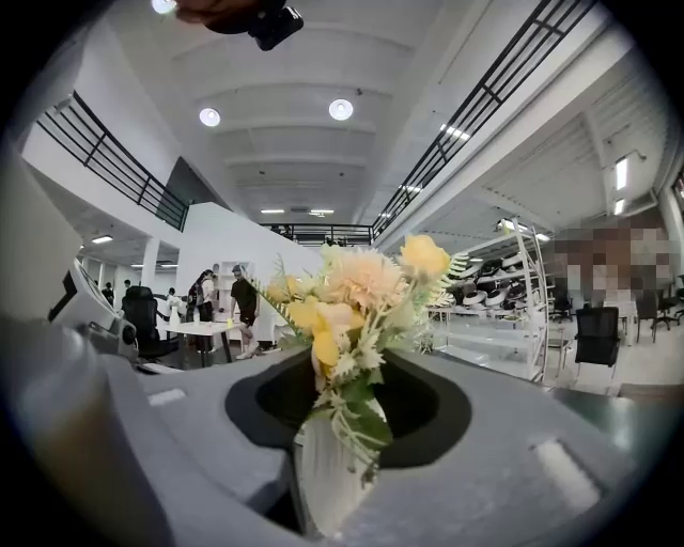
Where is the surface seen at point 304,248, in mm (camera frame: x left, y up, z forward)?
(1070, 500, 3997)

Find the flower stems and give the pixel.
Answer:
(344, 411)

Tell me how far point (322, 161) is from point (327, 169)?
1.423 ft

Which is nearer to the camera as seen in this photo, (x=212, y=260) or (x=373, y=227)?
(x=212, y=260)

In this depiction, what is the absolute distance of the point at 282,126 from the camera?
3.99 meters

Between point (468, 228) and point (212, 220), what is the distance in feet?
22.05

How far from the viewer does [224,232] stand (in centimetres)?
352.7

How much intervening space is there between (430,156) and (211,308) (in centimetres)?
574.0

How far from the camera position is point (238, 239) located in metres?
3.58

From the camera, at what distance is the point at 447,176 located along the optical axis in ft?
6.61

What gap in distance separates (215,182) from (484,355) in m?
9.26

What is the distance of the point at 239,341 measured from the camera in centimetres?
330.4

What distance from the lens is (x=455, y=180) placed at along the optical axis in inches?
76.80

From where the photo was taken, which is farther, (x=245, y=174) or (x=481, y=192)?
(x=245, y=174)

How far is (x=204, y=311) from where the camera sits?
2397 millimetres

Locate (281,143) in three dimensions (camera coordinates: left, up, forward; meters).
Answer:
(2.271, 4.369, 4.628)

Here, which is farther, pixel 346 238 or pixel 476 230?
pixel 346 238

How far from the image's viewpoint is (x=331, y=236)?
6.12m
